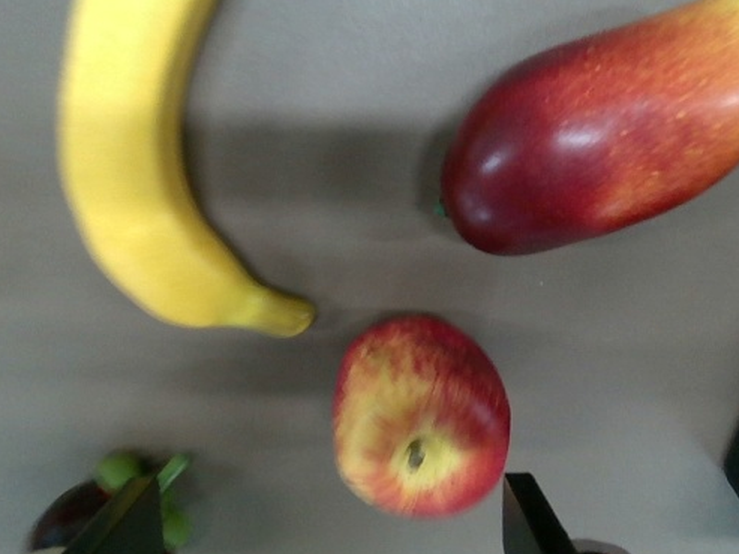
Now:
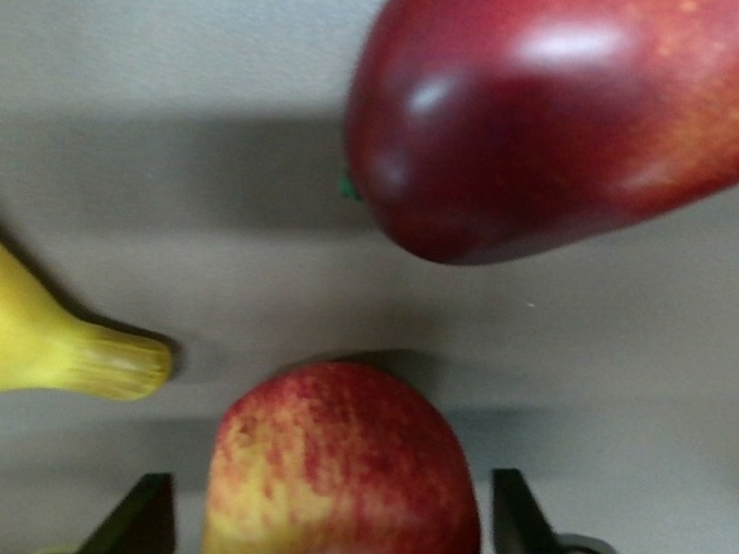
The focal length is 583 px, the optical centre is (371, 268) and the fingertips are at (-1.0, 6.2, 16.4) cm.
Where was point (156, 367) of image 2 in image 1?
[306, 315]
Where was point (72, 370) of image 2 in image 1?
[257, 316]
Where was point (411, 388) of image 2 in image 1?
[464, 334]
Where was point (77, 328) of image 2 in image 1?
[261, 291]
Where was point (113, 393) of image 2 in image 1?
[276, 331]
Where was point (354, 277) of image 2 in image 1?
[429, 261]
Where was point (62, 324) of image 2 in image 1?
[254, 288]
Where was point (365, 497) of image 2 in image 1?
[448, 384]
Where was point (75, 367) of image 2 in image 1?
[259, 314]
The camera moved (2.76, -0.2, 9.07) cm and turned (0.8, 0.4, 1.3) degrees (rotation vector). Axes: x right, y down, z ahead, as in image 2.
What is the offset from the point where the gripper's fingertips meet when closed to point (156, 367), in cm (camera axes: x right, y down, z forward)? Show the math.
Same point in image 1: (306, 315)
Lens distortion: small
Corrected for the turn = (306, 315) rotated by (-0.8, -0.4, -1.3) degrees = (303, 325)
Shift in x = 303 - 156 = 147 px
Pixels from centre = 303 - 371 = -68 px
Depth = (focal length * move right - pixels from centre * move ahead) / shift = (583 * 2.76 - (-68) * 9.07) / 147 = (1609.08 - (-616.76)) / 147 = 2225.84 / 147 = 15.1 cm
Right of the camera = (x - centre x) * depth / focal length = (156 - 371) * 15.1 / 583 = -5.6 cm
Down from the camera = (y - centre y) * depth / focal length = (367 - 268) * 15.1 / 583 = 2.6 cm
Offset = (right, down, depth) - fingertips = (-5.6, 2.6, 15.1) - (-1.0, 6.2, 16.4) = (-4.6, -3.6, -1.3) cm
If I closed now, would that point be between the fingertips? no
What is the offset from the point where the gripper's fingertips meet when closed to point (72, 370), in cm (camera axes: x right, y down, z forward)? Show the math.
Same point in image 1: (257, 316)
Lens distortion: small
Corrected for the turn = (257, 316) rotated by (-0.8, -0.4, -1.3) degrees = (254, 327)
Shift in x = 254 - 72 = 182 px
Pixels from centre = 254 - 371 = -117 px
Depth = (focal length * move right - pixels from centre * move ahead) / shift = (583 * 2.76 - (-117) * 9.07) / 182 = (1609.08 - (-1061.19)) / 182 = 2670.27 / 182 = 14.7 cm
Right of the camera = (x - centre x) * depth / focal length = (72 - 371) * 14.7 / 583 = -7.5 cm
Down from the camera = (y - centre y) * depth / focal length = (370 - 268) * 14.7 / 583 = 2.6 cm
Offset = (right, down, depth) - fingertips = (-7.5, 2.6, 14.7) - (-1.0, 6.2, 16.4) = (-6.5, -3.6, -1.7) cm
If I closed now, would that point be between the fingertips? no
